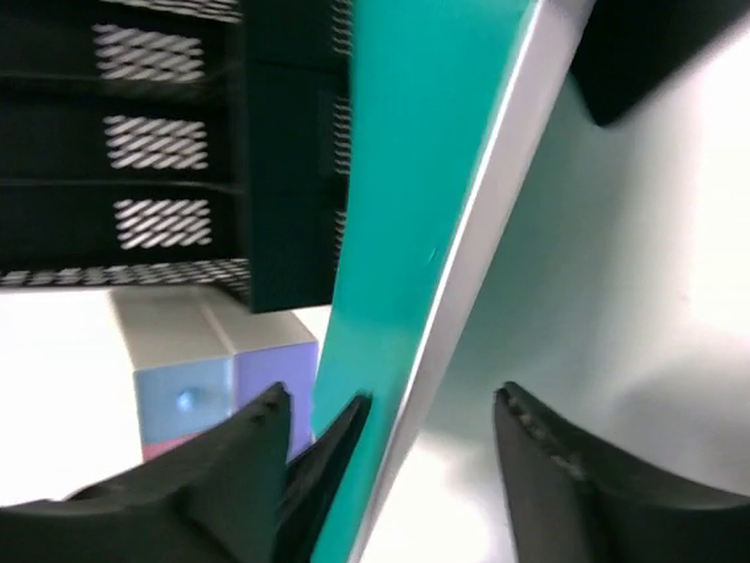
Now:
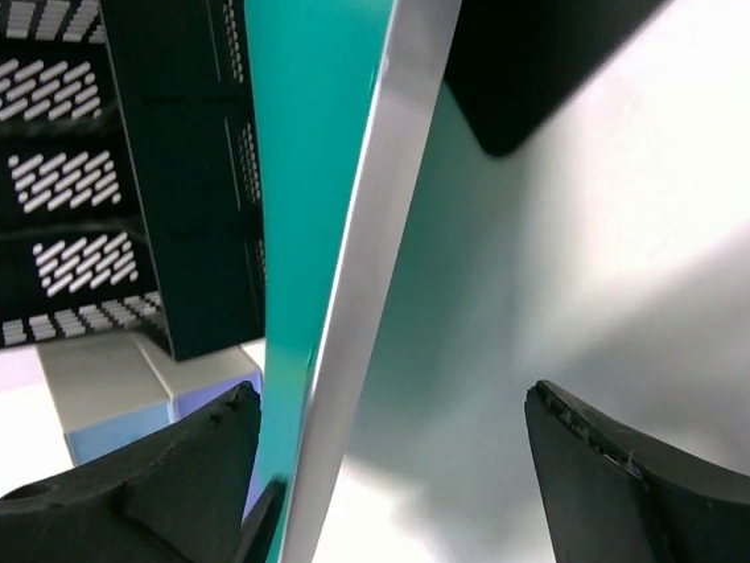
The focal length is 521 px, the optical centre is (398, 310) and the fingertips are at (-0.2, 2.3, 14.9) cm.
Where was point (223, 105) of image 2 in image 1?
[320, 77]
